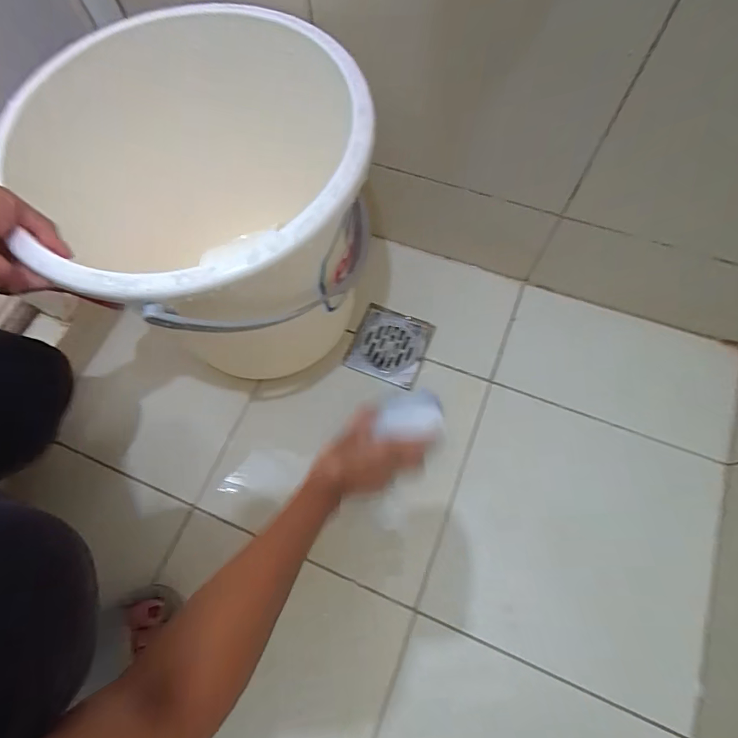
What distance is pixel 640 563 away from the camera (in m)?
0.496

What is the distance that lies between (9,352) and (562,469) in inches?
24.82

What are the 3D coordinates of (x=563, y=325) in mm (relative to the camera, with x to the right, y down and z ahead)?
(289, -65, 642)

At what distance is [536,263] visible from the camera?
59.8 centimetres

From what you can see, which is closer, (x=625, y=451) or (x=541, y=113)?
(x=541, y=113)

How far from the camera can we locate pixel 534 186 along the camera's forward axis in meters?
0.489

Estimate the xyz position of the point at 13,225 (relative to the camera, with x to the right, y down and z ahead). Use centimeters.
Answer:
(-27.1, -11.0, 32.6)

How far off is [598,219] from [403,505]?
412mm

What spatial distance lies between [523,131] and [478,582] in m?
0.503

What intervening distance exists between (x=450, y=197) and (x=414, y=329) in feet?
0.609

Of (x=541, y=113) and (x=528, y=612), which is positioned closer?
(x=541, y=113)

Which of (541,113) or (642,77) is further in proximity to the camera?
(541,113)

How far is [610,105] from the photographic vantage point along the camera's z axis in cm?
38.8

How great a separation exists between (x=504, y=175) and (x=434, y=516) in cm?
41.2

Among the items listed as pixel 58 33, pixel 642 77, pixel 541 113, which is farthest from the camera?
pixel 58 33

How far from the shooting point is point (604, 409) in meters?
0.633

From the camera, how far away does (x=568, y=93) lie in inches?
15.53

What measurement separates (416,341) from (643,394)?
329mm

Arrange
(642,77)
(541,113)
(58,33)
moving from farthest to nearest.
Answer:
(58,33)
(541,113)
(642,77)

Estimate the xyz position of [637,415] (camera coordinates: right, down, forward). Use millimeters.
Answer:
(381, 65, 615)

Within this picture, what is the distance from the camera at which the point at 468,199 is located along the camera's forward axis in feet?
1.782

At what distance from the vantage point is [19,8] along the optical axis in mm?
433

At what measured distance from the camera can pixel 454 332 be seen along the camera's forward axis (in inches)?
27.21
